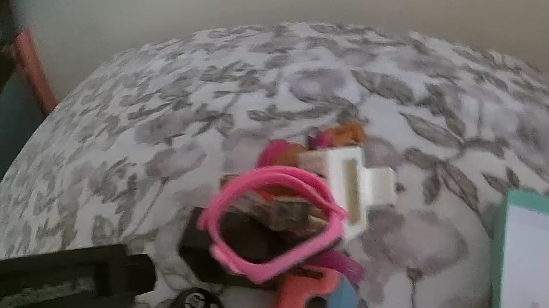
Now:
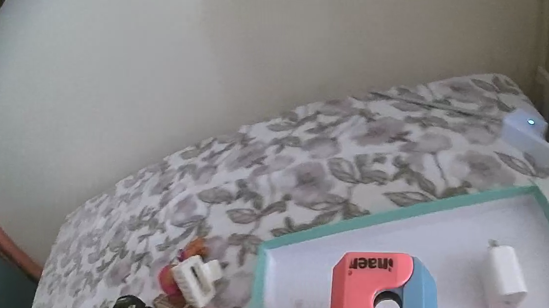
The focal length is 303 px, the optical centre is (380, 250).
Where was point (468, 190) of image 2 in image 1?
out of view
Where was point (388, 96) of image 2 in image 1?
out of view
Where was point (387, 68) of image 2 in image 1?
out of view
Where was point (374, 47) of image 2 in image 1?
out of view
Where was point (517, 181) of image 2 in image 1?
out of view
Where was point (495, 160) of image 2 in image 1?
out of view
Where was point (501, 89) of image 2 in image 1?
out of view
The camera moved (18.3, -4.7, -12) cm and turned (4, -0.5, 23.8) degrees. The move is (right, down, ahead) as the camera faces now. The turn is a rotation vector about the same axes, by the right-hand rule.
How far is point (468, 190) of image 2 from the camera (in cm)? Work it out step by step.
In image 1: out of view, so can't triangulate
Depth ~ 32.4 cm
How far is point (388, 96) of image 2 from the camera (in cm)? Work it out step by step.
In image 1: out of view, so can't triangulate
Depth ~ 44.9 cm
